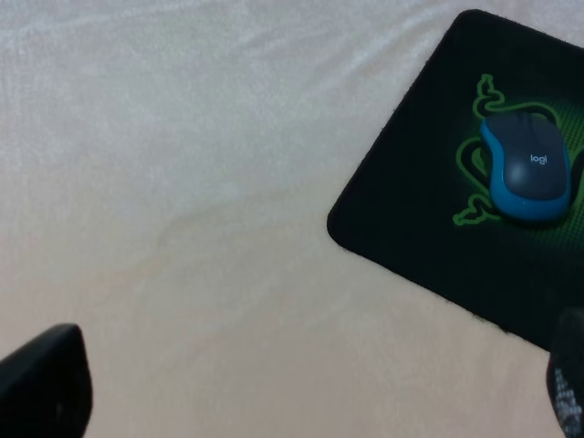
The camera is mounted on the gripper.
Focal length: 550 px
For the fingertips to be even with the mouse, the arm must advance 25.2 centimeters.
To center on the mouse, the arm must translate right.
